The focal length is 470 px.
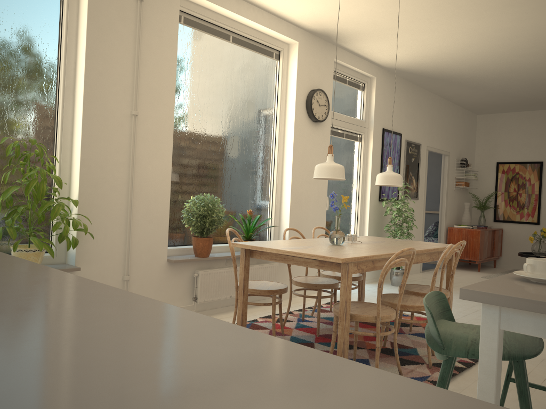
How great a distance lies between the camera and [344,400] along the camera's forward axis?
0.33 metres

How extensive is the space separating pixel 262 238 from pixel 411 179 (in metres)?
3.18

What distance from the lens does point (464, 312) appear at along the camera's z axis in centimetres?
484

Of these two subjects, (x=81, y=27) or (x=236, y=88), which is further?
(x=236, y=88)

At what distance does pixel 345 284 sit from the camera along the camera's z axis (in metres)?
2.70

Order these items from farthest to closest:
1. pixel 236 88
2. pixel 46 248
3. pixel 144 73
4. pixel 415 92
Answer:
pixel 415 92 > pixel 236 88 > pixel 144 73 > pixel 46 248

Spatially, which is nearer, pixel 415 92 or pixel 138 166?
pixel 138 166

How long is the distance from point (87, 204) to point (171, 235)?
0.92 m

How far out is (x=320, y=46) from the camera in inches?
209

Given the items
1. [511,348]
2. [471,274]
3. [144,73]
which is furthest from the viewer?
[471,274]

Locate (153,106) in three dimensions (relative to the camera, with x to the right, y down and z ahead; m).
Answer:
(-0.94, -0.75, 3.73)

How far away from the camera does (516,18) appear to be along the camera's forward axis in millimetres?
4493

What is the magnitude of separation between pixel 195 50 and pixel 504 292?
12.0 feet

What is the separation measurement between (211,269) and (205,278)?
14 centimetres

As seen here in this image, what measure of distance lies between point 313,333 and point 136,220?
1.65 meters

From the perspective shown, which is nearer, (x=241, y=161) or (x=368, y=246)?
(x=368, y=246)

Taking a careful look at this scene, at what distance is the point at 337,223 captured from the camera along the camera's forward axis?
3.40 m

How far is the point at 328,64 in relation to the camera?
214 inches

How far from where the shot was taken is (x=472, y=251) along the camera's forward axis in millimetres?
7943

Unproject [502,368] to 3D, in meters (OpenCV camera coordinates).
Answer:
(1.55, 1.13, 3.19)

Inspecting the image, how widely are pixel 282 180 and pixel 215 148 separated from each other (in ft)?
3.19

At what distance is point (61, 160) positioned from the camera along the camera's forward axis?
132 inches

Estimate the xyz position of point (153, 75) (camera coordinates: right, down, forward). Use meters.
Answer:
(-0.94, -0.98, 3.71)
